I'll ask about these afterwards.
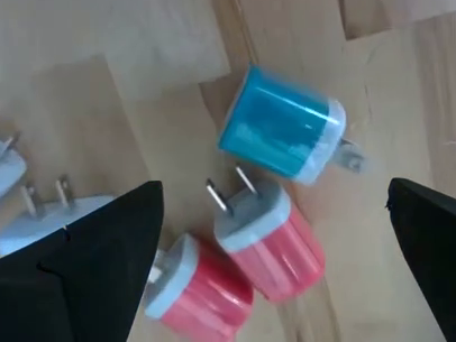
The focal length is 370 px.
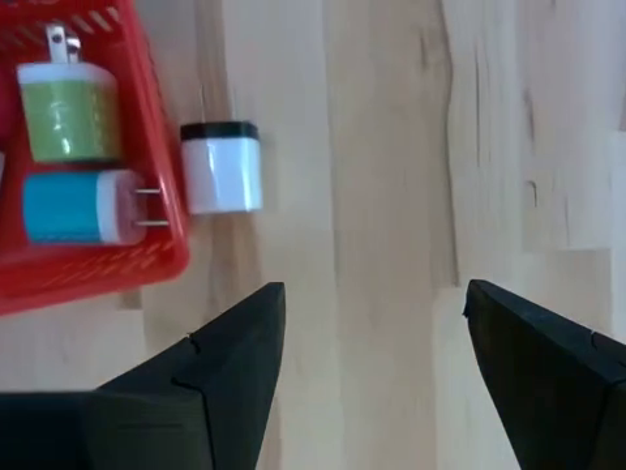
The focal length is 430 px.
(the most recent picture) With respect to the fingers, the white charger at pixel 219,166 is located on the left.
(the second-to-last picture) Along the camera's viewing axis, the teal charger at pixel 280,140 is 12.0 cm out.
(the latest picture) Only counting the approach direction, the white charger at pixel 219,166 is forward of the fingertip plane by 6.7 cm.
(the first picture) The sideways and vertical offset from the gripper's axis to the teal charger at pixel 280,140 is 0.1 cm left and 1.3 cm up.
